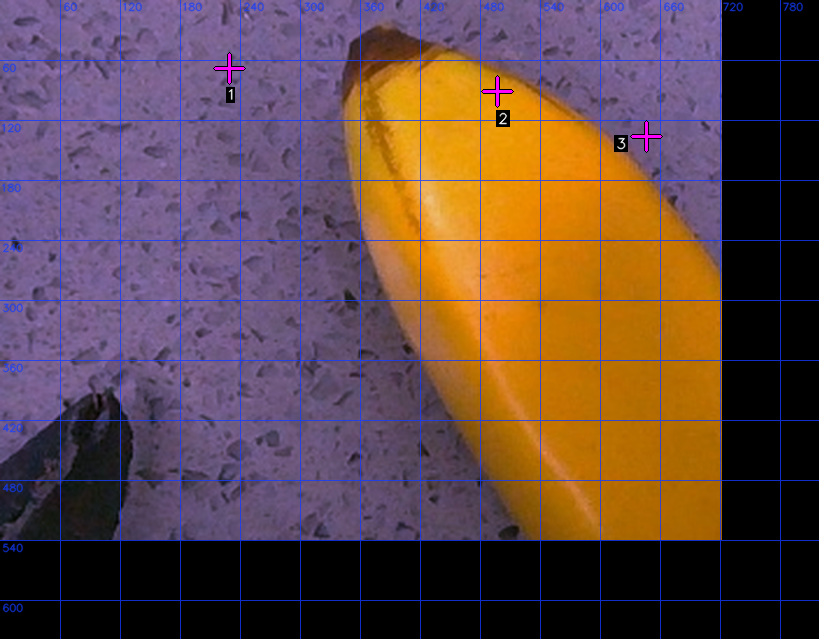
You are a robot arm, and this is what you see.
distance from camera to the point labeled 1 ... 0.129m
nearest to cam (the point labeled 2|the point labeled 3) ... the point labeled 2
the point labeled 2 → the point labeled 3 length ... 0.046m
